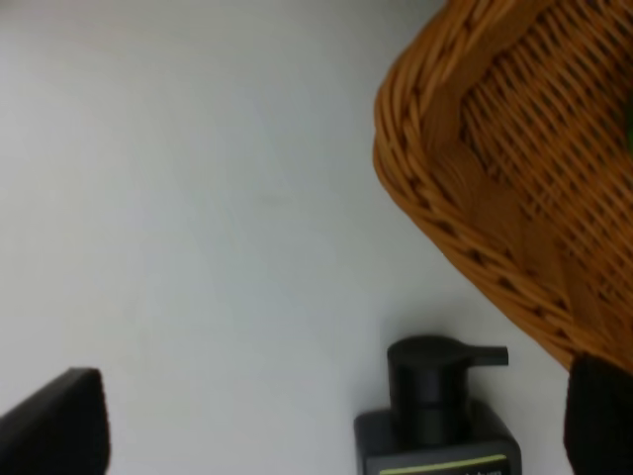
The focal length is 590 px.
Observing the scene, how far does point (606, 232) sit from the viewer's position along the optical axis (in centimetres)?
24.2

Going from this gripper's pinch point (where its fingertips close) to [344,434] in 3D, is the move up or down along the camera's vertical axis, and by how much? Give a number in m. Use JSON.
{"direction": "down", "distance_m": 0.053}

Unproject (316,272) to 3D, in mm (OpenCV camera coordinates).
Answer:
(1, 13, 242)

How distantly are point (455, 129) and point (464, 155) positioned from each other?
0.012m

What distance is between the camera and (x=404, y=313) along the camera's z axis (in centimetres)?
24.8

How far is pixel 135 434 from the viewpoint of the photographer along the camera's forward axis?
0.850 feet

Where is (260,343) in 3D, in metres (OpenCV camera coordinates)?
(-0.022, 0.042, 0.247)

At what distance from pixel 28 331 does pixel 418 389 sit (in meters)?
0.160

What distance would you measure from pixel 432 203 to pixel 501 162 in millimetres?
75

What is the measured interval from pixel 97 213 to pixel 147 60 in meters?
0.063

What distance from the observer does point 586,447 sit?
11.1 centimetres

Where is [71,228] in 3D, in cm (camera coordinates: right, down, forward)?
(-9.7, -0.5, 24.0)

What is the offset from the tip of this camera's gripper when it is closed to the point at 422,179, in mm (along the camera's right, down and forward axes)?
(27, -49, 53)

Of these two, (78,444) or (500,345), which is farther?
(500,345)

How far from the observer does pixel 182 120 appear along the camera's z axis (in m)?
0.235

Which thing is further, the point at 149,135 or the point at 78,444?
the point at 149,135

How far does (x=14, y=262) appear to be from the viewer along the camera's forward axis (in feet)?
0.791

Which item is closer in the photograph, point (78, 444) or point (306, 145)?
point (78, 444)

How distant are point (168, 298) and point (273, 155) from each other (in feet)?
0.240

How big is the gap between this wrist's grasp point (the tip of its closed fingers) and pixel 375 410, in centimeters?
14.5

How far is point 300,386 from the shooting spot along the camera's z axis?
25.0 centimetres

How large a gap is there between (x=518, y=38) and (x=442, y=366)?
127 mm

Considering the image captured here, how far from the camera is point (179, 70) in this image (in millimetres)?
231

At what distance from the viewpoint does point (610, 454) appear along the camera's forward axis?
103 mm

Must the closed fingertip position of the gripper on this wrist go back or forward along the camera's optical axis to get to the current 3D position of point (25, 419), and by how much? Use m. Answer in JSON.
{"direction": "back", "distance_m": 0.024}
